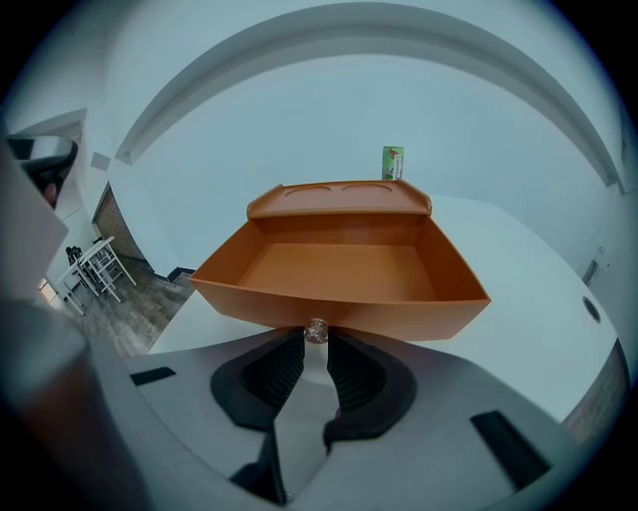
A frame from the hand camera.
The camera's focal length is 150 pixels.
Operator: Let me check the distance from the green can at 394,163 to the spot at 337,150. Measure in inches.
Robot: 13 inches
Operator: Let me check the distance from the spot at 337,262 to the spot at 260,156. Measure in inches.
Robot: 29 inches
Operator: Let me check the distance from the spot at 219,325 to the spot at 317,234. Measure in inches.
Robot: 7 inches
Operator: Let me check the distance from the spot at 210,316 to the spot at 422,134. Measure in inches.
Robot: 34 inches
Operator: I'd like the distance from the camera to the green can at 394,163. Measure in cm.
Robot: Depth: 33 centimeters.
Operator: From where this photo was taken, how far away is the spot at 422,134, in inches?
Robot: The camera is 18 inches from the spot at 422,134.
